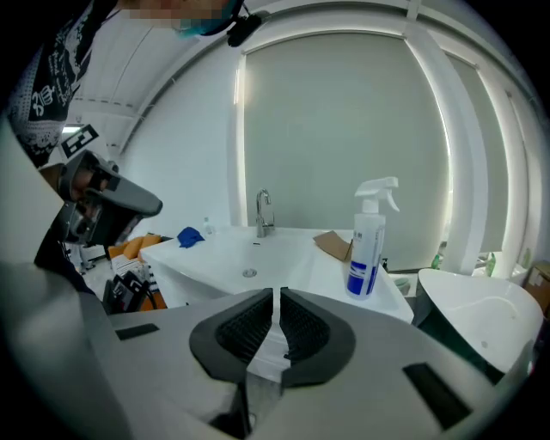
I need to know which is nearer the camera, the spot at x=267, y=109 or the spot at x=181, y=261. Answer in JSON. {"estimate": "spot at x=181, y=261"}
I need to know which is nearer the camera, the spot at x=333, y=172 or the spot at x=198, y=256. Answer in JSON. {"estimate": "spot at x=198, y=256"}
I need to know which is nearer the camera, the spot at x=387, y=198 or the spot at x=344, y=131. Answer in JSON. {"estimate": "spot at x=387, y=198"}
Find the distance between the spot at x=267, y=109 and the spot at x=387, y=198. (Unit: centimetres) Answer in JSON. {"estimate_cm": 105.8}
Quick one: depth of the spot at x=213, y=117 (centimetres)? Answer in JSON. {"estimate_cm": 76.6}
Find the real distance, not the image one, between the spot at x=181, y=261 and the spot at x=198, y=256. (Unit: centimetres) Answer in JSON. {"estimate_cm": 7.8}
